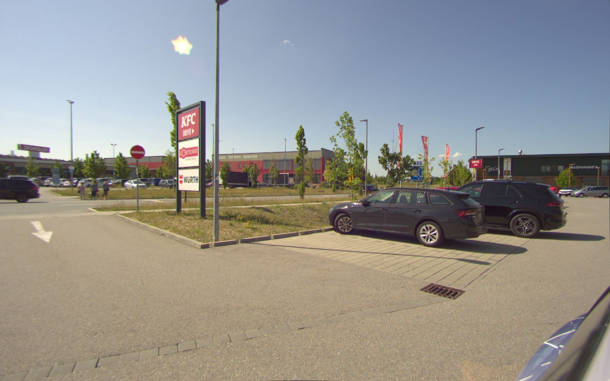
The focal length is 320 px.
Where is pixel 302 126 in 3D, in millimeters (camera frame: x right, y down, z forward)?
(108, -5067, 27437)

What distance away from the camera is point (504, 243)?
860 centimetres

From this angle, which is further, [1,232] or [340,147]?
[340,147]

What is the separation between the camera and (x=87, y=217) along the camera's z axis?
12305mm

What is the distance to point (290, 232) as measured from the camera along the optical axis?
9.17 meters

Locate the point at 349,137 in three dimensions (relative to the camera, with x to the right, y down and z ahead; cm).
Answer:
(290, -282, 1870)

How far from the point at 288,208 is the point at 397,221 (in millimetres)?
11342

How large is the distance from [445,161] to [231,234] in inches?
1192

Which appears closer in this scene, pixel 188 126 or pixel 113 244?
pixel 113 244

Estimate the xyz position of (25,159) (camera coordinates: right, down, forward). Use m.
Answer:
(-69.68, -6.71, 79.89)

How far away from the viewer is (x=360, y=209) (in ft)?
30.9

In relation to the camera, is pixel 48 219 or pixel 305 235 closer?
pixel 305 235

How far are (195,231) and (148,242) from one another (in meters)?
1.68

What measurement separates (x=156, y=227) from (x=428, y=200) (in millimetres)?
8003

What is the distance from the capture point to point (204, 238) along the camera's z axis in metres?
8.44

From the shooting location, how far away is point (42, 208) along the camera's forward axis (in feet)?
59.1

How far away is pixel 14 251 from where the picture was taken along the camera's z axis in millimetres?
6534

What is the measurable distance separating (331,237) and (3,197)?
2445cm

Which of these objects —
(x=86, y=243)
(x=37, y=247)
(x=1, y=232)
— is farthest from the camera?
(x=1, y=232)

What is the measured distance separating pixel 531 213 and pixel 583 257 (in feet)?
10.5

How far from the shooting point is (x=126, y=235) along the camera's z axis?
335 inches

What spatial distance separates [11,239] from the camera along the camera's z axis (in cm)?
774

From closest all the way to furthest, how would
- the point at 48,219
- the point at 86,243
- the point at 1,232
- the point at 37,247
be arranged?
the point at 37,247, the point at 86,243, the point at 1,232, the point at 48,219
